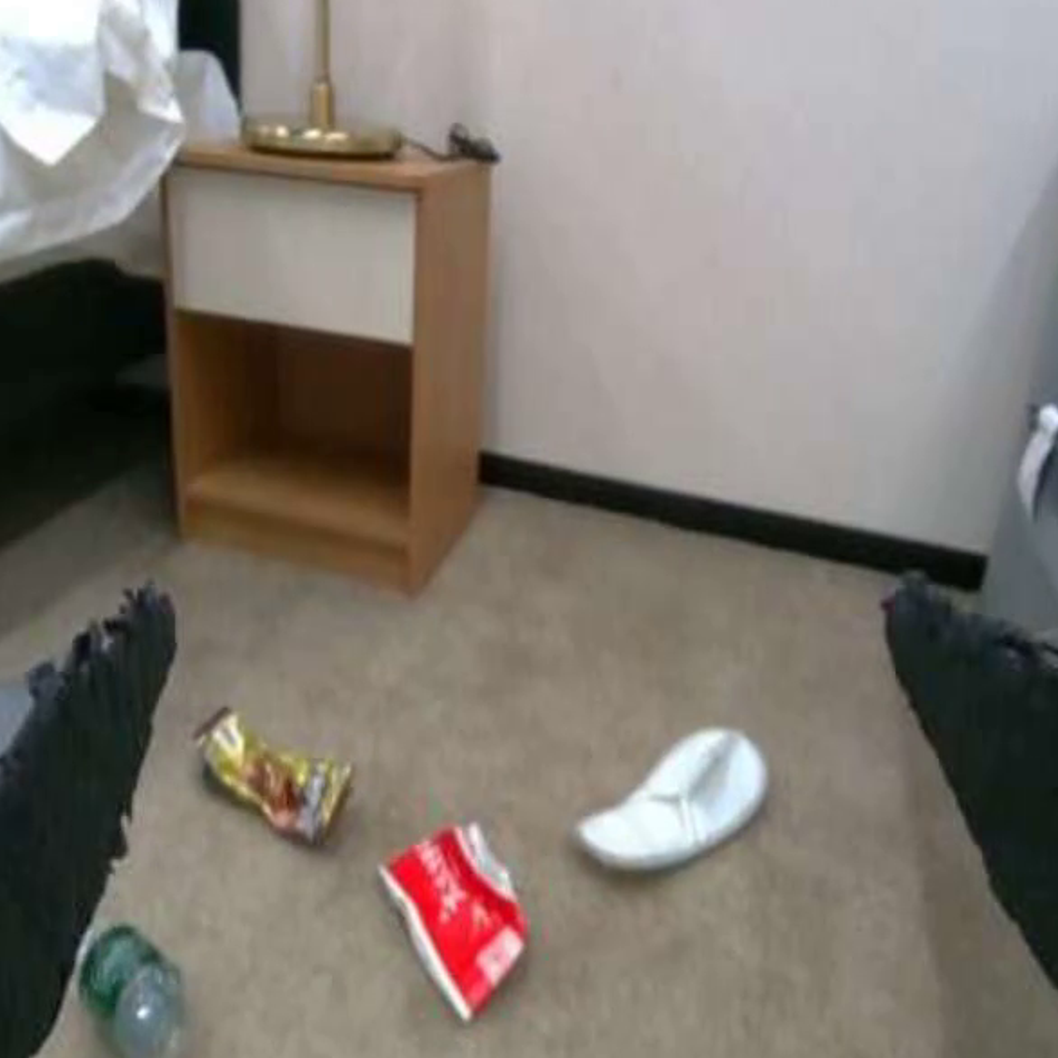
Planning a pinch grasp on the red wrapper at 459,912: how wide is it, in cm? I'd put it at 9.6 cm.
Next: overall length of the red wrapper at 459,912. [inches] 5.8 in, roughly.
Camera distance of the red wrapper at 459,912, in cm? Roughly 78.9 cm.
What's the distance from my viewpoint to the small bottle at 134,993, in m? It's roughly 0.660 m from the lens.
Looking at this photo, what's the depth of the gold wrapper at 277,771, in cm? Its depth is about 92.2 cm.
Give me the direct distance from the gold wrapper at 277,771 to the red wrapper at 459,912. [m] Around 0.248 m, point to point.
